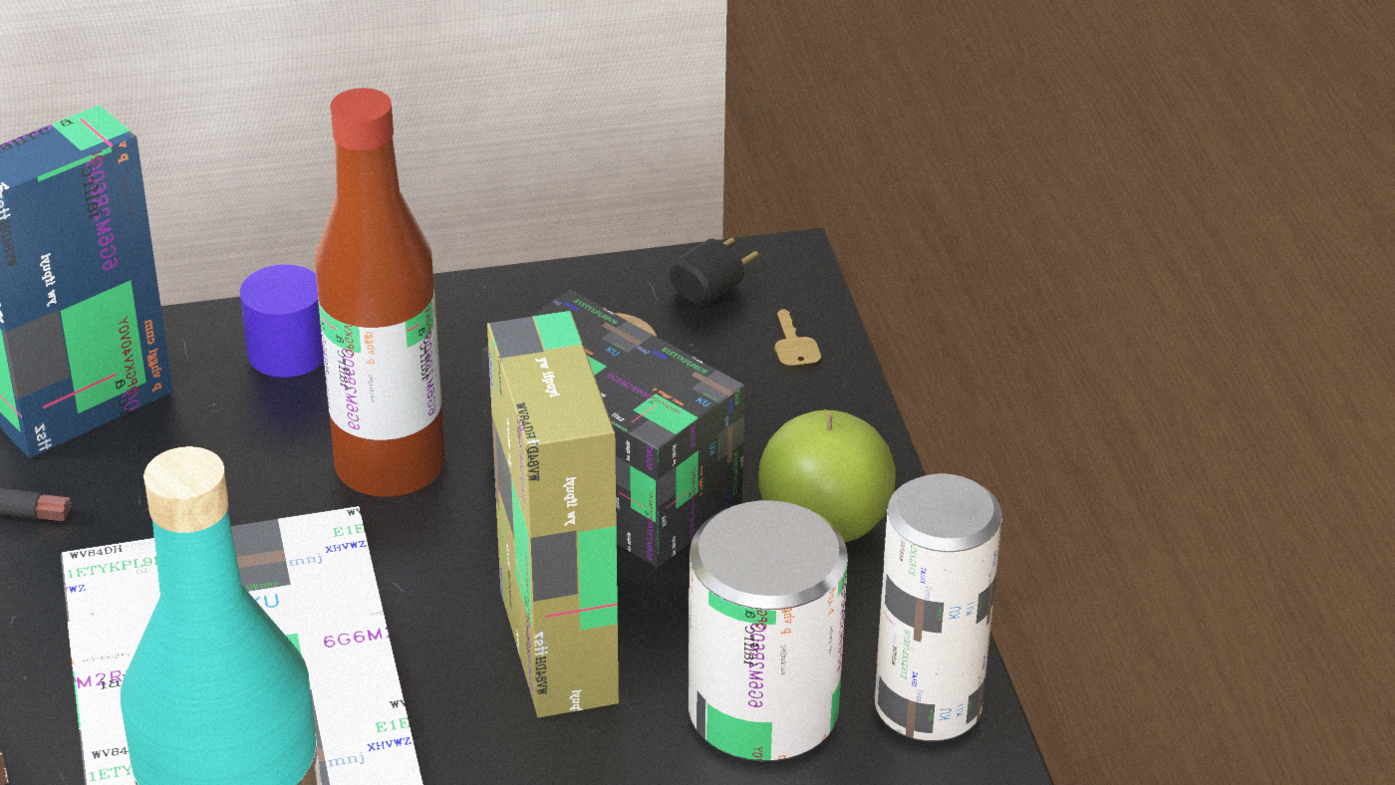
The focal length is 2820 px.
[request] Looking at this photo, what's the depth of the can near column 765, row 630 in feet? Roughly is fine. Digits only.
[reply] 4
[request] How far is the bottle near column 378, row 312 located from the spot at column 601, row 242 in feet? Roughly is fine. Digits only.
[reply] 2
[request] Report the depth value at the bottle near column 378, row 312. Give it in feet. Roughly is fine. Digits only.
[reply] 5
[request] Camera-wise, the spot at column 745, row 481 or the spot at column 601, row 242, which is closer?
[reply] spot at column 745, row 481
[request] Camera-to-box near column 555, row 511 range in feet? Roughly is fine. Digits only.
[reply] 4
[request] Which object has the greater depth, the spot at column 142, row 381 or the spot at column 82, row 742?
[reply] spot at column 142, row 381
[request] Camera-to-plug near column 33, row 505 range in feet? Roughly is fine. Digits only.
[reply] 5
